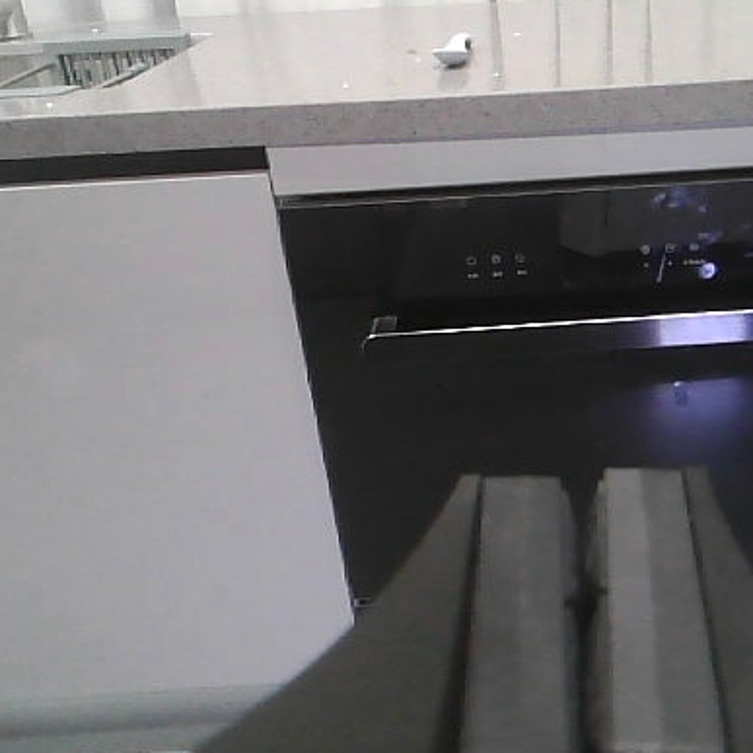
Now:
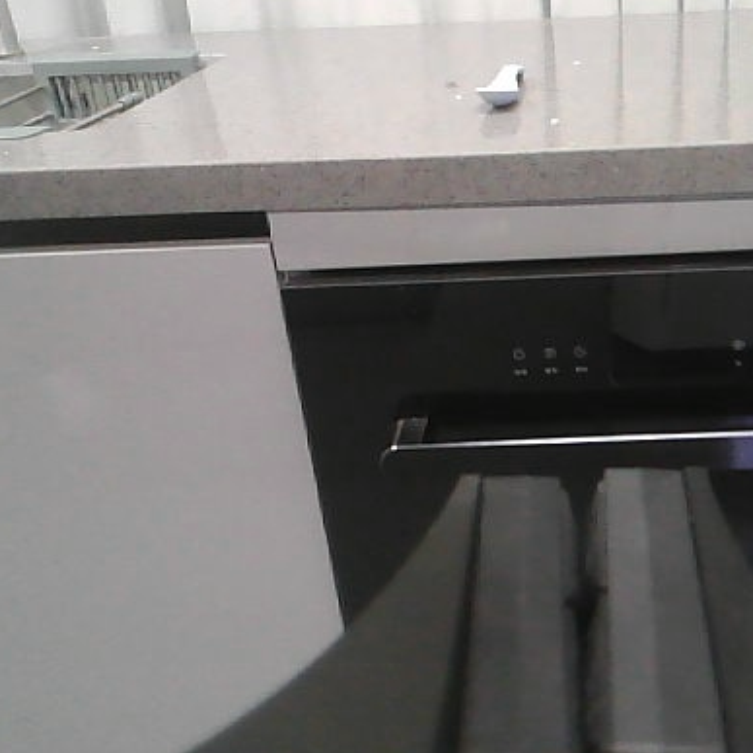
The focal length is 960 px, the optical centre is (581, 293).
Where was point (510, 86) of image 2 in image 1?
[461, 49]
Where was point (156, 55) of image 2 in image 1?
[152, 34]
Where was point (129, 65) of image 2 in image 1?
[128, 43]
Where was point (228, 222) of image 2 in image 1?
[233, 156]
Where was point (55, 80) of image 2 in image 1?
[63, 57]
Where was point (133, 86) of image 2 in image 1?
[131, 62]
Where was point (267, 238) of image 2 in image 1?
[266, 168]
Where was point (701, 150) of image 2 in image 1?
[610, 92]
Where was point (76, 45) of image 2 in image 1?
[77, 29]
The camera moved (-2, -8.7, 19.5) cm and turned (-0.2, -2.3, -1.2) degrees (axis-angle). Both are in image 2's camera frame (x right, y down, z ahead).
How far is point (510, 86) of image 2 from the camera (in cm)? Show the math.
Match in image 1: (461, 49)
Lens distortion: small
Corrected for the turn = (461, 49) rotated by (0.2, 2.3, 1.2) degrees = (505, 44)
Shift in y = 44 - 86 = -42 px
Pixels from centre = 44 - 293 = -249 px
Depth = (focal length * move down - pixels from centre * move ahead) / shift = (960 * (-8.7) - (-249) * 19.5) / (-42) = (-8352 - (-4855.5)) / (-42) = -3496.5 / (-42) = 83.2 cm
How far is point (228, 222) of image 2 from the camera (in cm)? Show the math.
Match in image 1: (233, 156)
Lens distortion: small
Corrected for the turn = (233, 156) rotated by (0.2, 2.3, 1.2) degrees = (279, 148)
Shift in y = 148 - 222 = -74 px
Pixels from centre = 148 - 293 = -145 px
Depth = (focal length * move down - pixels from centre * move ahead) / shift = (960 * (-8.7) - (-145) * 19.5) / (-74) = (-8352 - (-2827.5)) / (-74) = -5524.5 / (-74) = 74.7 cm
